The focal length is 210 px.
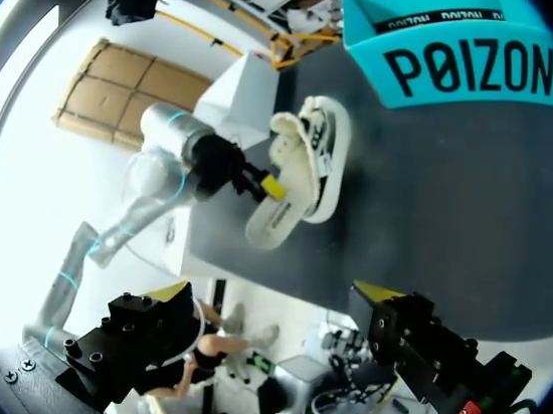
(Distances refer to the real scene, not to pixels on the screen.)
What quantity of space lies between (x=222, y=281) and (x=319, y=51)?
1.844m

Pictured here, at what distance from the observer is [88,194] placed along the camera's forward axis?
3.530 feet

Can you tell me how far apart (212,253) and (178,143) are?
0.398 meters

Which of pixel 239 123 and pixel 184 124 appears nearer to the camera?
pixel 184 124

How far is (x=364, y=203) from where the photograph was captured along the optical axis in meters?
0.329

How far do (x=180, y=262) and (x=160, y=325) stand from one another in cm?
131.2

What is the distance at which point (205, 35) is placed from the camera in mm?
1145

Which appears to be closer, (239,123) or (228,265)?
(239,123)

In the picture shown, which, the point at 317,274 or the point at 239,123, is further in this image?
the point at 239,123

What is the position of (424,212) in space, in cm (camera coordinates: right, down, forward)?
(21.2, 0.7, 25.1)

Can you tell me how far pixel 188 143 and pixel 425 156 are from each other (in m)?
0.405

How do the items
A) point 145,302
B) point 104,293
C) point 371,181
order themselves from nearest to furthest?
point 145,302
point 371,181
point 104,293

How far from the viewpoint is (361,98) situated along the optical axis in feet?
1.233

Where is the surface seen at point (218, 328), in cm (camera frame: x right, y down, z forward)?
(-46.1, 97.5, 147.2)

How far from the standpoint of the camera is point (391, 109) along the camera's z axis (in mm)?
320

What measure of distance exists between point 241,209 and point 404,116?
46.2 centimetres

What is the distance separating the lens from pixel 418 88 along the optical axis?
0.798ft

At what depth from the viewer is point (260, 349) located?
1339 millimetres

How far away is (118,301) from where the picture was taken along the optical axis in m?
0.062

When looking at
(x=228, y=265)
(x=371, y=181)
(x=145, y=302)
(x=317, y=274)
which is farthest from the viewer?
(x=228, y=265)

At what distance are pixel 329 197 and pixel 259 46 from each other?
2.288 metres

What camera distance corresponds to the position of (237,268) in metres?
0.532

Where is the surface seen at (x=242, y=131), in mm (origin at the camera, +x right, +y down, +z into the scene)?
(-92, -211, 560)
